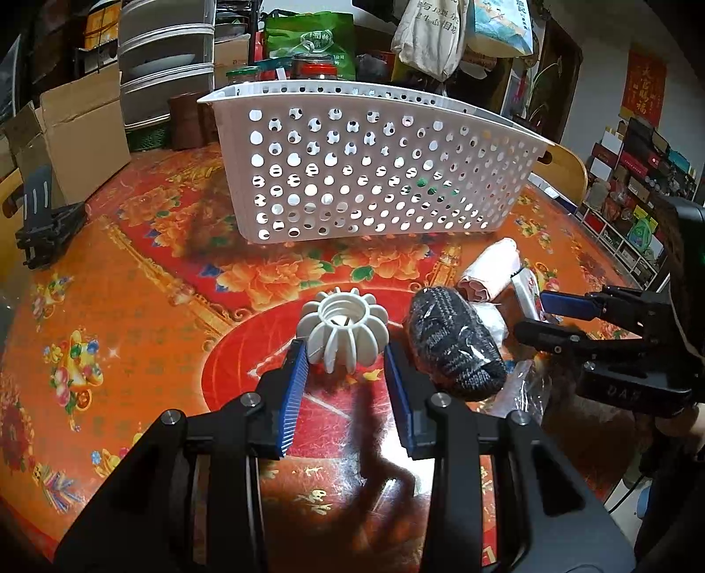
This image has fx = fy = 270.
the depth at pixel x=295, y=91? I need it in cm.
~27 cm.
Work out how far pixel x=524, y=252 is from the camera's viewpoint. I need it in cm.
~26 cm.
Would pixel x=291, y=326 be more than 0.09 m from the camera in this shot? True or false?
True.
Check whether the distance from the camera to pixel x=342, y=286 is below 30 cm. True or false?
True.
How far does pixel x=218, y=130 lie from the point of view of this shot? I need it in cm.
~13 cm.
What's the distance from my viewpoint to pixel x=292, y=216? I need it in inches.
~7 in.
